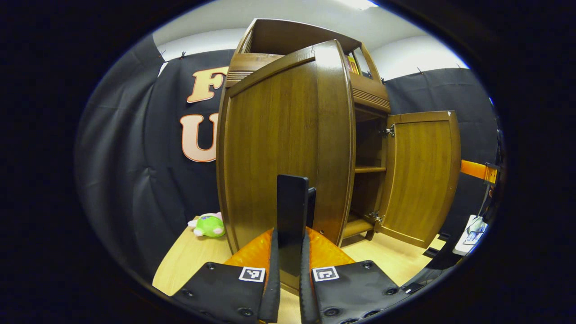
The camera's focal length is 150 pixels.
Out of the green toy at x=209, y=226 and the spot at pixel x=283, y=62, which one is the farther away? green toy at x=209, y=226
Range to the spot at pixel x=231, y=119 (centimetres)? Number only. 29.7
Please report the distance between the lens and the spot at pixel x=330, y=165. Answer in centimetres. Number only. 12.5
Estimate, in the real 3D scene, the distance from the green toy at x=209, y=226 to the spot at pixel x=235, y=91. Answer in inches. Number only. 23.9
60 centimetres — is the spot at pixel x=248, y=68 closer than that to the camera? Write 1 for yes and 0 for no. 1
